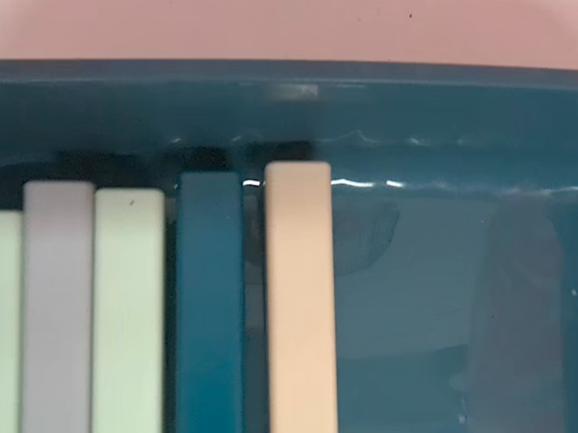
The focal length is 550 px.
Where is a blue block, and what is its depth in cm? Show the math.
Pixel: (210, 361)
Edges: (173, 360), (244, 360)
Span in pixels = 244 − 173 = 71 px
Physical span ≈ 2.8 cm
Distance from the camera = focal length × physical span / span in pixels = 550 × 2.8 / 71 = 21.7 cm
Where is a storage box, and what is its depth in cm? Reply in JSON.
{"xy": [317, 74], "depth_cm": 19.4}
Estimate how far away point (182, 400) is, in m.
0.218
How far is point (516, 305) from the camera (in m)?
0.260
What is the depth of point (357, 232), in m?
0.257
